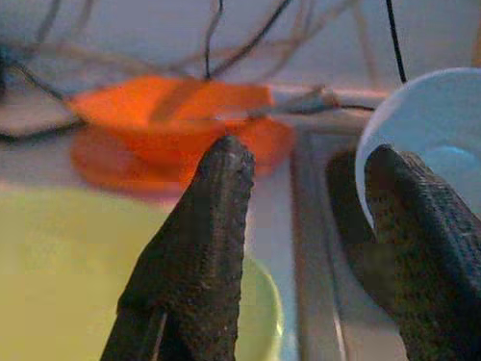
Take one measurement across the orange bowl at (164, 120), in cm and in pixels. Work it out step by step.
Physical size ≈ 14.2 cm
Endpoints: (79, 114), (240, 127)
Apparent size = sqrt((240 - 79)^2 + (127 - 114)^2) = 162 px
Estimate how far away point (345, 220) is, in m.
0.316
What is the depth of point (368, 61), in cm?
55.9
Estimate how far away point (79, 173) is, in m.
0.353
